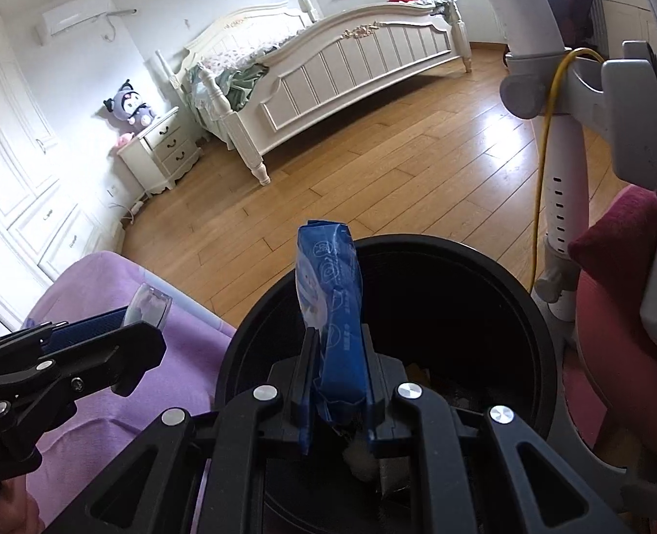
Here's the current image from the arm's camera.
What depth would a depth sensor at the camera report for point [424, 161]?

1.154m

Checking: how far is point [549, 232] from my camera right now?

0.354m

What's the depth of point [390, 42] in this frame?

1.463m

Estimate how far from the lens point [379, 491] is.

0.307m

